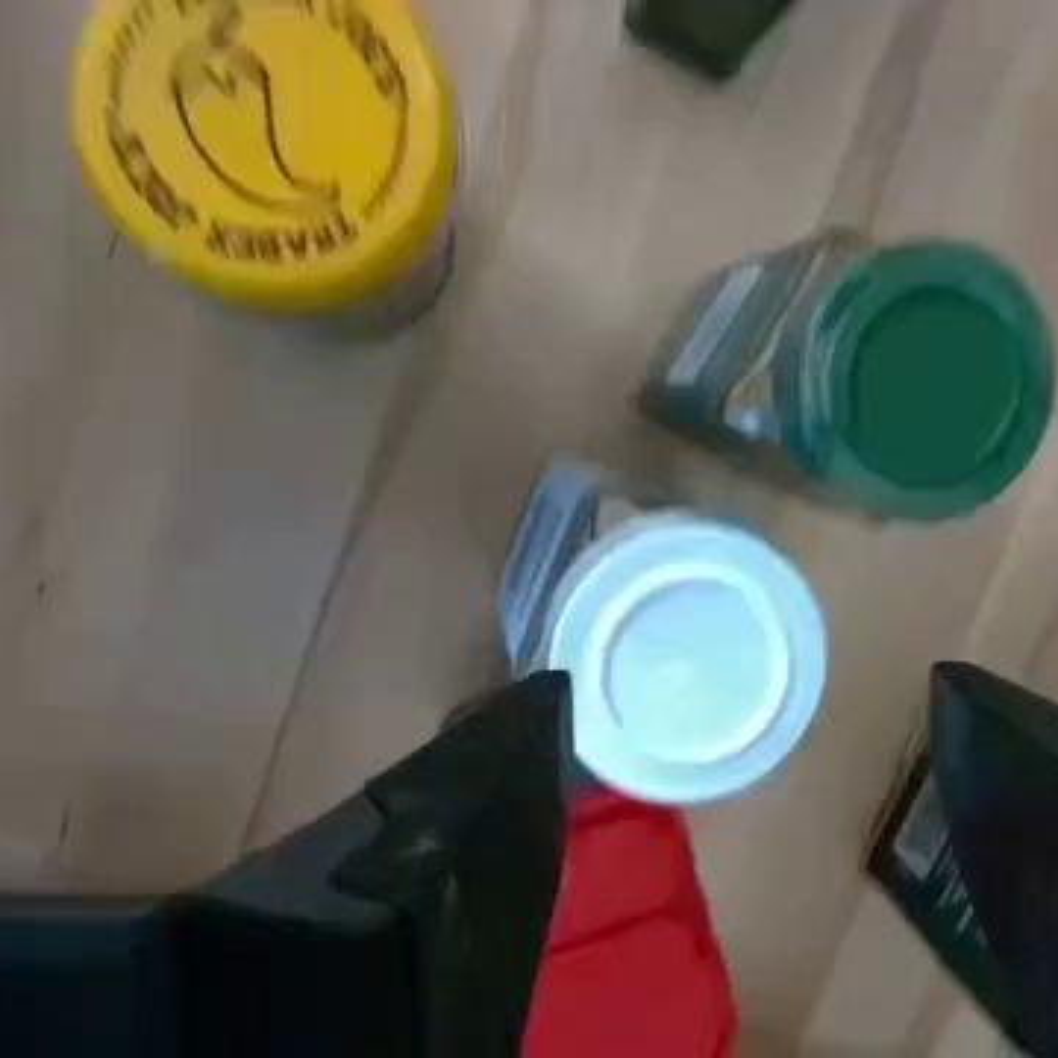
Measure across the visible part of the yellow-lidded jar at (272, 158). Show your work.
True span ≈ 4.6 cm
Endpoints: (80, 158), (456, 158)
Apparent span = 456 - 80 = 376 px
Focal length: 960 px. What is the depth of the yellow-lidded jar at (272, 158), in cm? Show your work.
Depth = focal length * true span / apparent span = 960 * 4.6 / 376 = 11.7 cm
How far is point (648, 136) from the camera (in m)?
0.237
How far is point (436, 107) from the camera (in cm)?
12.5
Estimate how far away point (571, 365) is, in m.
0.243
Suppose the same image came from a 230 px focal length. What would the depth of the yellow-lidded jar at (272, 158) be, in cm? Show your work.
Depth = focal length * true span / apparent span = 230 * 4.6 / 376 = 2.8 cm
